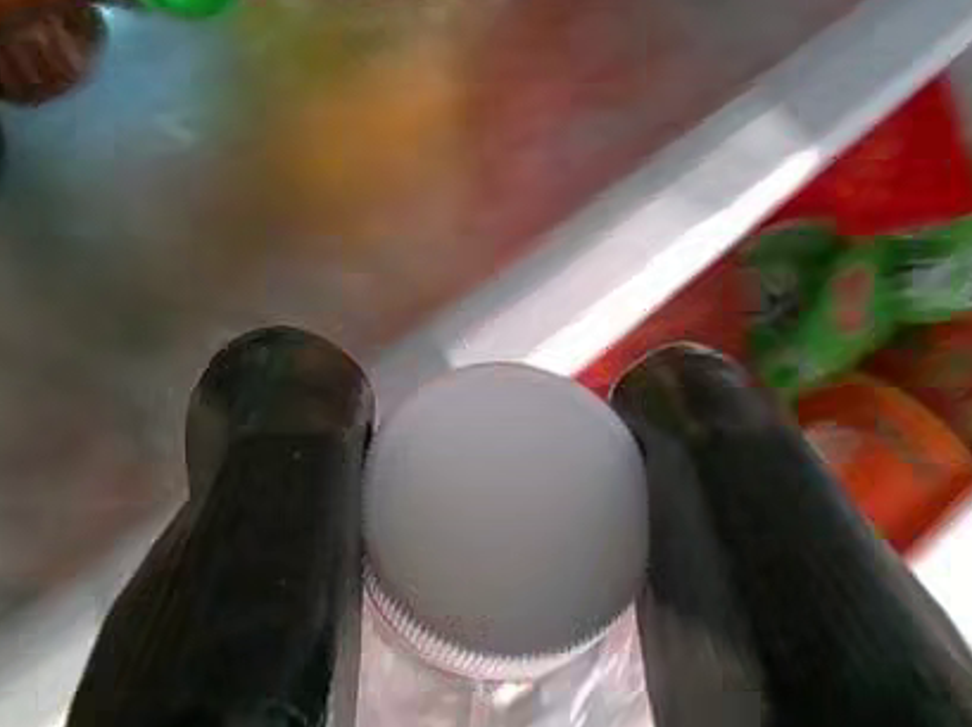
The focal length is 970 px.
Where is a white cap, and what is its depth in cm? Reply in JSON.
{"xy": [505, 478], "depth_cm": 8.9}
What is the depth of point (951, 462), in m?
0.386
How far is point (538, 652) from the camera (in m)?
0.083
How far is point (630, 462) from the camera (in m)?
0.090
